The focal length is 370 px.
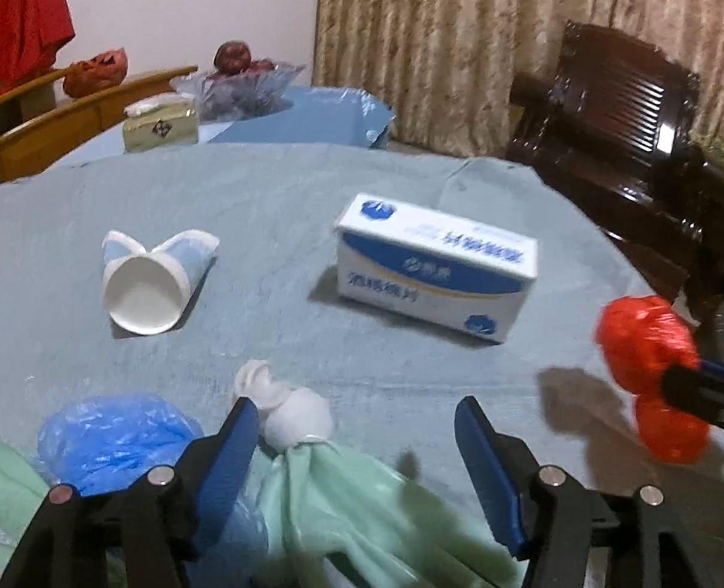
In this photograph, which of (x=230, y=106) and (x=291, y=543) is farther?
(x=230, y=106)

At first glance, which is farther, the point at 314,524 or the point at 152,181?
the point at 152,181

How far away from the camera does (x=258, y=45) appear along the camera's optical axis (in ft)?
5.70

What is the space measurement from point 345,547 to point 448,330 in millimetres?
137

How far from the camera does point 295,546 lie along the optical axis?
0.313 ft

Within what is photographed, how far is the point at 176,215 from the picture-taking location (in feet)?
0.99

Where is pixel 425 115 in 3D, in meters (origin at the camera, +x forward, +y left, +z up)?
(2.016, -0.382, 1.079)

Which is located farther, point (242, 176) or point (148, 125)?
point (148, 125)

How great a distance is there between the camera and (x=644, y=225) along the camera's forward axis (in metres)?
0.94

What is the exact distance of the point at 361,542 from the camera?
102mm

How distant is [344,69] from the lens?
2095mm

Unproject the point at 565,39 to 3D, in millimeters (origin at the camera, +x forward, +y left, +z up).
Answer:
(1195, -926, 1181)

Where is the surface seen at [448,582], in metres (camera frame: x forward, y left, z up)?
(0.091, -0.029, -0.094)

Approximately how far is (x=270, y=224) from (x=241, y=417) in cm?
21.5

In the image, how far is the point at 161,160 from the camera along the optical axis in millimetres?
404

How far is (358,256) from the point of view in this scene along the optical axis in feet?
0.64

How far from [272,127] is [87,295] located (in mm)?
428

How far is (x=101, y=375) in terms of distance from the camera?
0.17 metres

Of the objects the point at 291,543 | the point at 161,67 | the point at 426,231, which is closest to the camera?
the point at 291,543

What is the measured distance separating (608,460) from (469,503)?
81 millimetres

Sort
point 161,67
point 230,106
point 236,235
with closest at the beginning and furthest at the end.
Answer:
point 236,235
point 230,106
point 161,67

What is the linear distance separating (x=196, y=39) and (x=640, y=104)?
2.14 meters

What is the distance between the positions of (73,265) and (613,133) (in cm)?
186.3
